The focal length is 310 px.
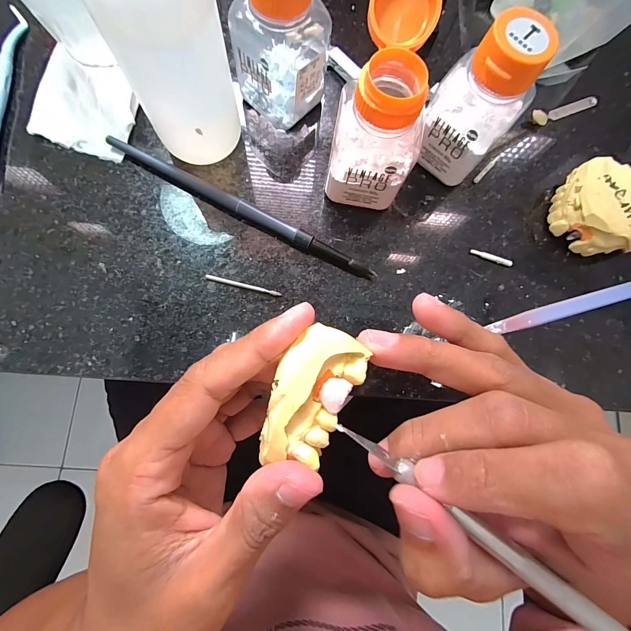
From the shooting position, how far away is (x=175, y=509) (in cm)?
11.0

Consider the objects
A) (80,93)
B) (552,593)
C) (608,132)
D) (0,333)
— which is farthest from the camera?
(608,132)

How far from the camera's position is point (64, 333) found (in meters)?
0.163

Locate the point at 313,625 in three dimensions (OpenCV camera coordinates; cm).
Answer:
(-0.2, 23.7, 23.8)

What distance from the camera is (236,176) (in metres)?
0.187

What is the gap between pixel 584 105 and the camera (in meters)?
0.215

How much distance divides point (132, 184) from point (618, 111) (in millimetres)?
328

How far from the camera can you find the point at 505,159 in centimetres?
20.2

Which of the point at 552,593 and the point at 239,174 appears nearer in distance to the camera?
the point at 552,593

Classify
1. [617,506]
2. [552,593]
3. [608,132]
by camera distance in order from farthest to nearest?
[608,132] > [552,593] > [617,506]

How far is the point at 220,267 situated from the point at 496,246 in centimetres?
16.6

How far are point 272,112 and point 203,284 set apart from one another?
11.5 centimetres

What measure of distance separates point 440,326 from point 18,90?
272 millimetres

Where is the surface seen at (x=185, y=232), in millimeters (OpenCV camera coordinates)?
(-74, -47, 177)

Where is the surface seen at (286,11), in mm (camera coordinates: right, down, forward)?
(-13, -137, 141)

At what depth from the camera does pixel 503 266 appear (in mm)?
189

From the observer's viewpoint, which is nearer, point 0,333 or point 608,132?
point 0,333

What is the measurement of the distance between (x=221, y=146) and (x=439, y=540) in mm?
206

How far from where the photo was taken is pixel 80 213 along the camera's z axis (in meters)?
0.174

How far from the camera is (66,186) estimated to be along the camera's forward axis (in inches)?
6.90

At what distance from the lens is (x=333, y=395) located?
10.6cm

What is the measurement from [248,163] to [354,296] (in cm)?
10.3

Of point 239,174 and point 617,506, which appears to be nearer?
point 617,506
